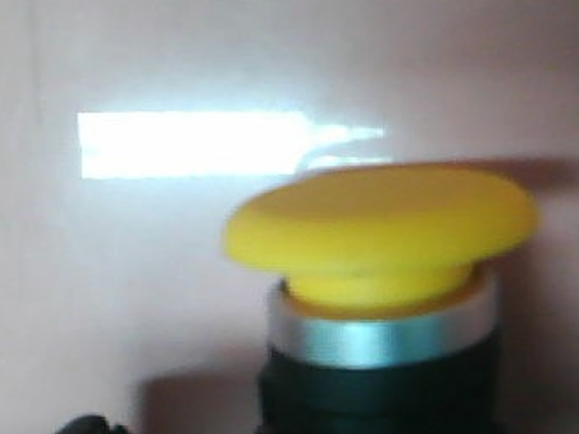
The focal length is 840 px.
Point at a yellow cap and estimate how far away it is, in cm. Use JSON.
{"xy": [368, 240], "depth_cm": 9.1}
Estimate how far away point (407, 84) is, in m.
0.12
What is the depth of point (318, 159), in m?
0.13
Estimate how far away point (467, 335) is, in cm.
9.7
